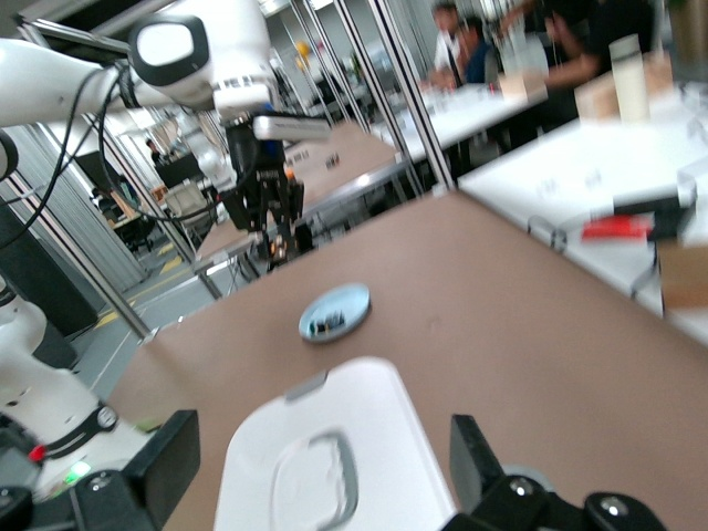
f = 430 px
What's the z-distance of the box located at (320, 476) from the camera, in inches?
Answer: 16.6 inches
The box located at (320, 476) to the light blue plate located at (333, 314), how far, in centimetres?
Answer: 58.8 centimetres
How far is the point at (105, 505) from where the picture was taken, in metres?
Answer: 0.098 metres
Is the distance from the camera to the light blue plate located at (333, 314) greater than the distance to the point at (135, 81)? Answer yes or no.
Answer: yes
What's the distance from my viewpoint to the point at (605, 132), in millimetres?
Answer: 1247 millimetres
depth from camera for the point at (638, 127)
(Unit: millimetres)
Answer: 1170 millimetres
